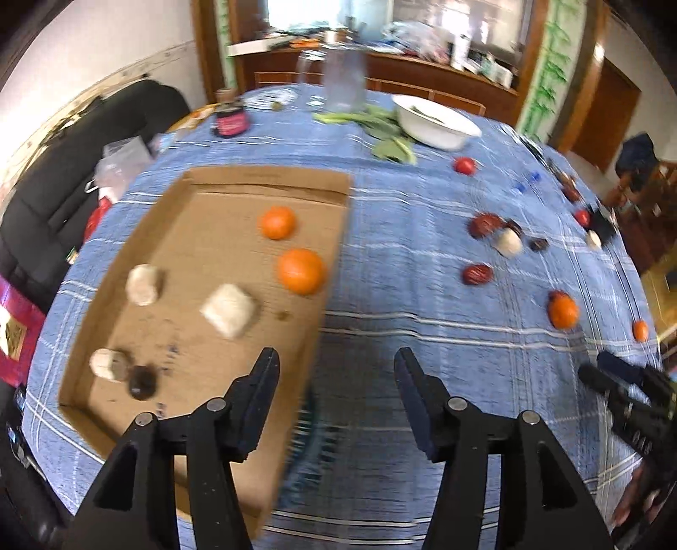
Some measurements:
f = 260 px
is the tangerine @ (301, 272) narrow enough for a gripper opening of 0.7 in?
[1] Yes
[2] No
[2] No
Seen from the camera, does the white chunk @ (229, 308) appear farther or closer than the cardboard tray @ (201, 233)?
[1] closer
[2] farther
[1] closer
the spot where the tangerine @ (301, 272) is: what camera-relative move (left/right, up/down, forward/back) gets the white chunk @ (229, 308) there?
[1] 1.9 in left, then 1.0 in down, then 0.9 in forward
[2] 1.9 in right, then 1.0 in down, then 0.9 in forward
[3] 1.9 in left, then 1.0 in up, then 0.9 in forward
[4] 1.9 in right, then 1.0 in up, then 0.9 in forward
[4] 1.9 in right, then 1.0 in up, then 0.9 in forward
